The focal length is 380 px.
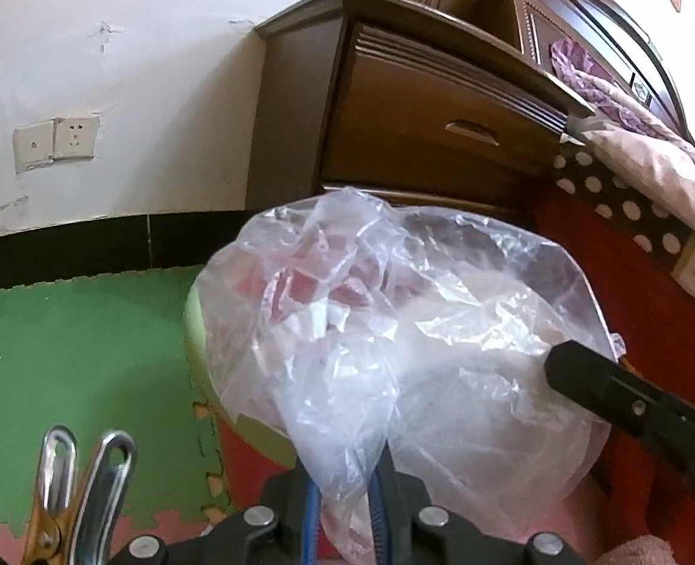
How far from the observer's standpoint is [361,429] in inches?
3.81

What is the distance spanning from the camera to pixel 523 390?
0.119 meters

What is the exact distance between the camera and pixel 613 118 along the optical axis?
0.563 meters

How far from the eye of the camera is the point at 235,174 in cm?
71.3

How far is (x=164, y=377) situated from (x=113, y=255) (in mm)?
355

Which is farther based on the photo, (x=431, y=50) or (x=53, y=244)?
(x=53, y=244)

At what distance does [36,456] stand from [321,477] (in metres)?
0.467

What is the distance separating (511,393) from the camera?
118 millimetres

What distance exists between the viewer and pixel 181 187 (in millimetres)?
676

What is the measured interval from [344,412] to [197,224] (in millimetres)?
723

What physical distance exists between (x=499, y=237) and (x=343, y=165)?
0.299 metres

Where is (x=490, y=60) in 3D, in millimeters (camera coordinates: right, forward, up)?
(172, 376, 279)

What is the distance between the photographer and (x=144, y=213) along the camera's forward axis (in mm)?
666

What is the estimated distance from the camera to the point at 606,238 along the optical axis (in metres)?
0.460

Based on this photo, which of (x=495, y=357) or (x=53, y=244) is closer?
(x=495, y=357)

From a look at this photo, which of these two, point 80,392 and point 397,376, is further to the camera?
point 80,392

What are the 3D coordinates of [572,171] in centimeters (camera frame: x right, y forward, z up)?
(36.1, 51.0, 19.6)

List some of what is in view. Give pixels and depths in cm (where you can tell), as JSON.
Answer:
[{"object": "nightstand", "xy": [416, 108], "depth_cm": 39.6}, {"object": "red bucket", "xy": [199, 351]}]
